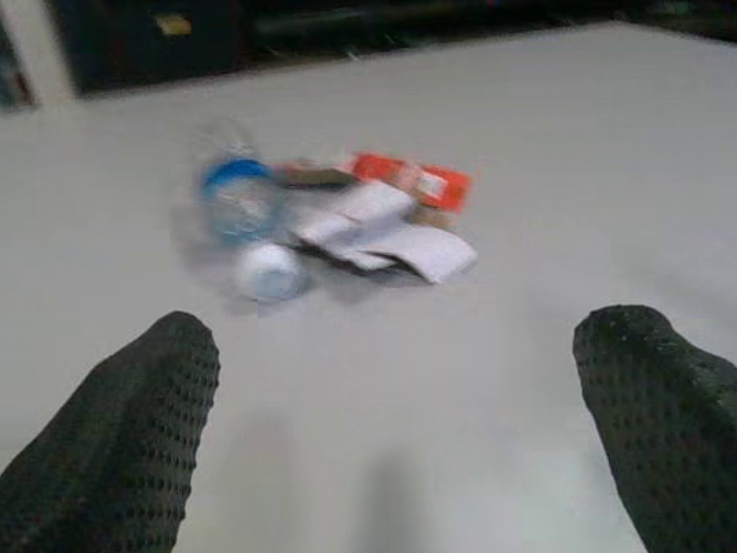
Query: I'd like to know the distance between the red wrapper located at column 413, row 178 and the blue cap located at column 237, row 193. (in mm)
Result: 145 mm.
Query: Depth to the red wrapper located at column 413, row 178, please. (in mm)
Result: 422 mm.
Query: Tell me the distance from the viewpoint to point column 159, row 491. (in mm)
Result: 71 mm.
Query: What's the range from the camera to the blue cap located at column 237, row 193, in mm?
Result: 333 mm.
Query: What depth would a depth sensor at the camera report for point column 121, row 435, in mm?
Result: 63 mm.
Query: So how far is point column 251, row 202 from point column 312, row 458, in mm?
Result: 170 mm.
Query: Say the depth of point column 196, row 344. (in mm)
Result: 89 mm.
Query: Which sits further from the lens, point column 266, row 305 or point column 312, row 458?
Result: Point column 266, row 305.
